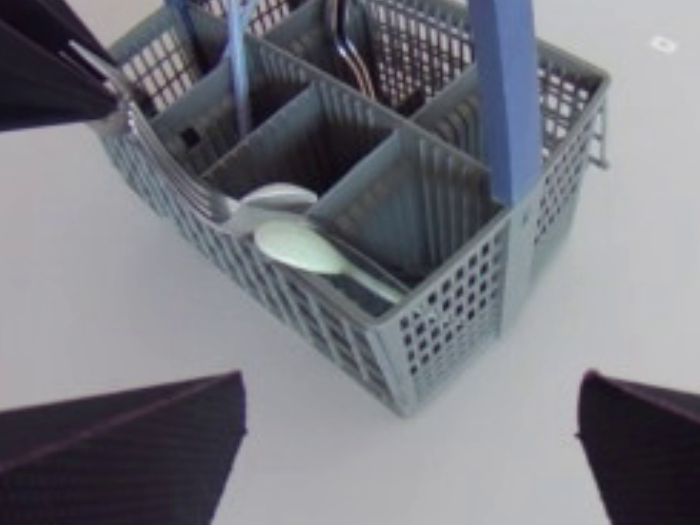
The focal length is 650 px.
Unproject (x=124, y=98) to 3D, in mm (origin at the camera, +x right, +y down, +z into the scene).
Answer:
(-90, -63, 240)

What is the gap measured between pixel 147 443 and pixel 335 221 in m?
0.178

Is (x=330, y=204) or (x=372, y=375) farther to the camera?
(x=372, y=375)

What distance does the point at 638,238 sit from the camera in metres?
0.339

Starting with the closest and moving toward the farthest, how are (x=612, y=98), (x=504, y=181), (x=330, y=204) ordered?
(x=504, y=181), (x=330, y=204), (x=612, y=98)

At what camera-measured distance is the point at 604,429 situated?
95mm

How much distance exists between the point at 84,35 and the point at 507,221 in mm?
174

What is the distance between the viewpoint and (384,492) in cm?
29.4

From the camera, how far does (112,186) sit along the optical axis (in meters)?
0.425

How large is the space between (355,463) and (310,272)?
11.7 cm

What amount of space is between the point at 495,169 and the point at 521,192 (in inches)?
0.61

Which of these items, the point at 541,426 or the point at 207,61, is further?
the point at 207,61

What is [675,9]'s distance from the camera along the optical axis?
43.5cm

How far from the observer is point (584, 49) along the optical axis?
0.423m

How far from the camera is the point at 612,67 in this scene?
411mm

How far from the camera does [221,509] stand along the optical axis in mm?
301

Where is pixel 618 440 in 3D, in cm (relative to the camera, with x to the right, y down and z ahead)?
(4.0, 2.8, 9.0)

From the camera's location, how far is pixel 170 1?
324 millimetres

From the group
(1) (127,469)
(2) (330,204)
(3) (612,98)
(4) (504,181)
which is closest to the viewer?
(1) (127,469)

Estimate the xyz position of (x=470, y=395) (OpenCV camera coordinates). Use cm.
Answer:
(5.8, 6.6, 31.1)

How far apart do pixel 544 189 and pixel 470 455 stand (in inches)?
5.20

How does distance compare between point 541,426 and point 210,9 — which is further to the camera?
point 210,9

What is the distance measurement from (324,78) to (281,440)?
0.175m
